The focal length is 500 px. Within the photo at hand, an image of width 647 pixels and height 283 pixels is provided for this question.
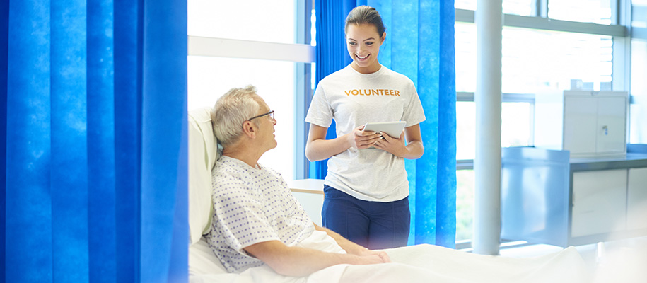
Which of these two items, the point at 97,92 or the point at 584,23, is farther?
the point at 584,23

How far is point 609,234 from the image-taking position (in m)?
3.95

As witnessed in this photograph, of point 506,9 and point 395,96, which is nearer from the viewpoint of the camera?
point 395,96

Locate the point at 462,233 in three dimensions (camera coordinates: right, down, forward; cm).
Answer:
(112, 74, 401)

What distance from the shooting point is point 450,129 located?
3.25 meters

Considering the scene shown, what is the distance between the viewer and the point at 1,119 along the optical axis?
120 cm

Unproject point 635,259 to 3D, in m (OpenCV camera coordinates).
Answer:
(2.39, 0.90, 3.81)

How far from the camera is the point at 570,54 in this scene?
437 centimetres

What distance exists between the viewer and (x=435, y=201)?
3.18m

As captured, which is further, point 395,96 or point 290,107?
point 290,107

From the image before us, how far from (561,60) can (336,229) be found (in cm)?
331

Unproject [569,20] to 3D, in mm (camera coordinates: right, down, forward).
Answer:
(2117, -1037, 4285)

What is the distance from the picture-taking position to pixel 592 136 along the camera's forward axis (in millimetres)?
4047

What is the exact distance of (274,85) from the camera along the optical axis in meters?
3.25

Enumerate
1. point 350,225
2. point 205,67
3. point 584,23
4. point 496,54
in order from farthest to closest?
point 584,23, point 496,54, point 205,67, point 350,225

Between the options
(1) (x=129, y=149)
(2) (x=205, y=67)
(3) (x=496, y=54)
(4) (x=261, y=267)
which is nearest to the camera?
(1) (x=129, y=149)

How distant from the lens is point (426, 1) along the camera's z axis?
10.3ft

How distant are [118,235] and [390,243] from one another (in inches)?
44.3

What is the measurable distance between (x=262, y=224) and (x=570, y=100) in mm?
3322

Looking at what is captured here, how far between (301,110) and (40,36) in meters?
2.17

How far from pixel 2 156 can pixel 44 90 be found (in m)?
0.21

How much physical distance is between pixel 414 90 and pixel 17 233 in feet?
4.83

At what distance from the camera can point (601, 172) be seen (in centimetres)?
387
